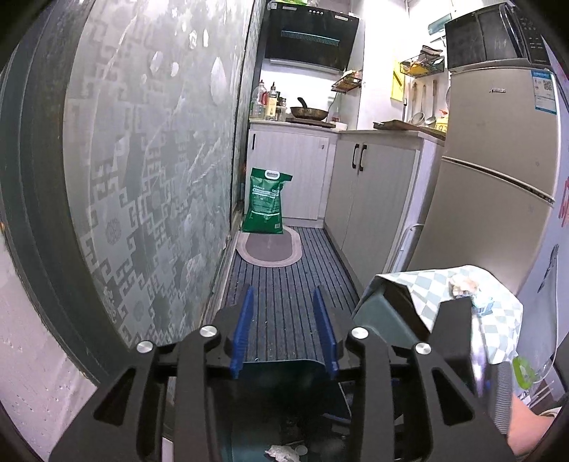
What is the distance between point <129, 286> and point <296, 293>, measured point to point? (in cm) Tell me briefly.
Roughly 78.6 cm in a straight line.

How far off is point <154, 355> from whoever took this picture? (in cm) Tell me briefly.
About 6.0 cm.

Give me the range from the camera to point <296, 293>. (in cm) Tell me briefly.
It's 93.5 cm away.

Checking: how far is point <313, 385> from my camera right now? (in cm) Tell me briefly.
Close to 35.4 cm.

I want to know how far point <129, 286> is from the camera. (in cm) Tell me briefly.
21.4 cm or so.

Point <214, 292> to point <154, 355>, how far? (in cm) Tell me briefly.
About 69.8 cm.

What's the camera's distance to point <214, 245>? (in cm) Tell me briefly.
Looks like 74.1 cm.

